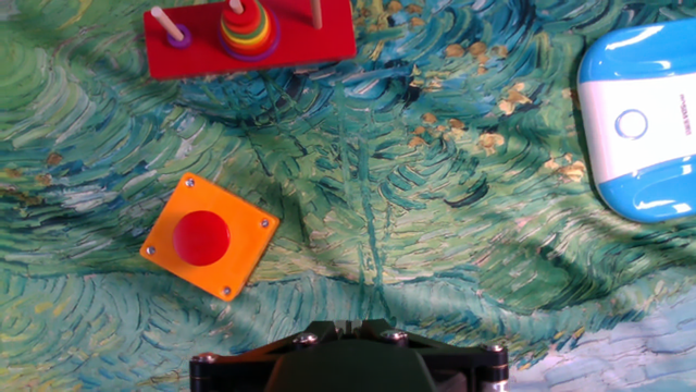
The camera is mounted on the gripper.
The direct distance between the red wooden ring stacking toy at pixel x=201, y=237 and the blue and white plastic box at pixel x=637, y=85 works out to 15.0 inches.
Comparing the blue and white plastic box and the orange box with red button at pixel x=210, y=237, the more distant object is the blue and white plastic box.
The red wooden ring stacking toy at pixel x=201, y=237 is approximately 1.5 inches in width.
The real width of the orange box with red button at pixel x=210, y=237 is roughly 3.2 inches.
